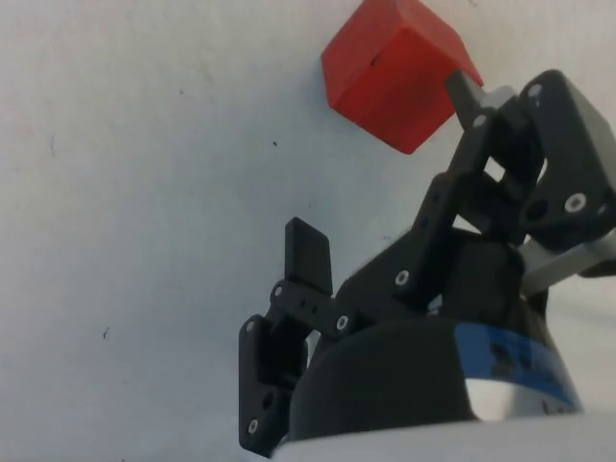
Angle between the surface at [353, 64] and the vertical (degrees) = 1
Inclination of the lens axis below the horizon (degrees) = 46
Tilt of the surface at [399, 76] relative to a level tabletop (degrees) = 1
